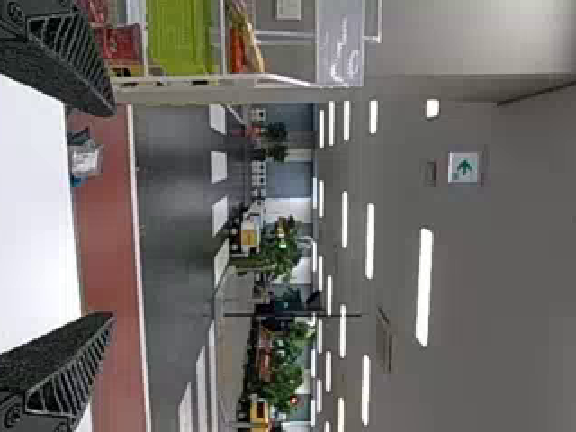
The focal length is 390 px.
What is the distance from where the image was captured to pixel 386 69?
1.999 m

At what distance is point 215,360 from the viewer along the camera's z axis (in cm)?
609.9

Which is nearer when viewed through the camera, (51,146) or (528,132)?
(51,146)

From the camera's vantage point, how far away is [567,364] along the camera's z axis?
2273 millimetres

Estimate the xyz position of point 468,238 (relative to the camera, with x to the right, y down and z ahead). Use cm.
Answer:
(150.8, 18.8, 333.1)

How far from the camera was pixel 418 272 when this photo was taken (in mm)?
4418

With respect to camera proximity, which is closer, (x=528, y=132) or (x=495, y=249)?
(x=528, y=132)

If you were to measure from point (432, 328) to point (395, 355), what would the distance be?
4.435 ft

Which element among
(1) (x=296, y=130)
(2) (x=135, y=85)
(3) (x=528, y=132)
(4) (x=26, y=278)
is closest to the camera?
(4) (x=26, y=278)

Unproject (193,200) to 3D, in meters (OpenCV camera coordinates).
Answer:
(-1.225, -0.198, 4.982)

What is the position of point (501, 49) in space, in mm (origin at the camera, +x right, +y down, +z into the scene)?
(1073, -841, 2002)

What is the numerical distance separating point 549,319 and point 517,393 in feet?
2.227

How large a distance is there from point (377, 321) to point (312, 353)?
154.28 inches

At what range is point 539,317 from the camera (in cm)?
248.8

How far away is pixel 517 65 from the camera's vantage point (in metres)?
2.015

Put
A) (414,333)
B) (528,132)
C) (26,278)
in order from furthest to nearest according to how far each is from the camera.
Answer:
(414,333) → (528,132) → (26,278)

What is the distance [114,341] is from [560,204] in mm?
3046

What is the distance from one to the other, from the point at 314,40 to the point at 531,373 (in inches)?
96.73

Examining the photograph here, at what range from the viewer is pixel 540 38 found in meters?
2.001

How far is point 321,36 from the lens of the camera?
1.558 metres

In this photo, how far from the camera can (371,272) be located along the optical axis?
6.222m

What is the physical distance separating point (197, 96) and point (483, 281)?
8.350 ft

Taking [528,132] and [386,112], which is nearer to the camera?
[528,132]
